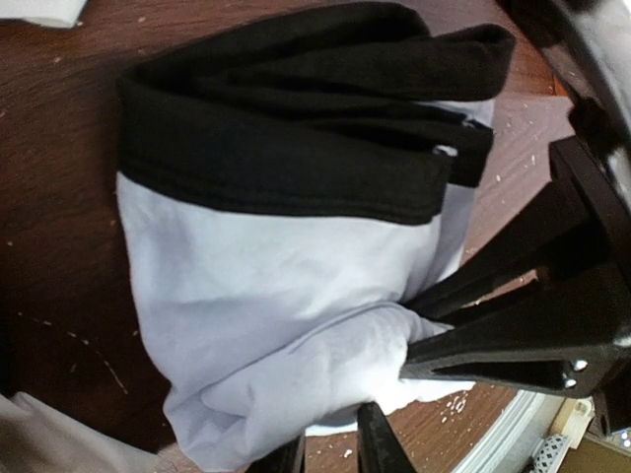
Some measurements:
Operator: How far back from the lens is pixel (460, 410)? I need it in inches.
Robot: 8.0 in
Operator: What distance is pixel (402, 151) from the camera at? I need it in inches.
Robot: 3.3 in
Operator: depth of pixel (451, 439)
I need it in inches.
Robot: 8.2 in
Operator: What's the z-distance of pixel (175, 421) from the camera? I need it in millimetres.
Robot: 75 mm
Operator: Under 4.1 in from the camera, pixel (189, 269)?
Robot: yes
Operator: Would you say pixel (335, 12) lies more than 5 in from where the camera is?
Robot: no
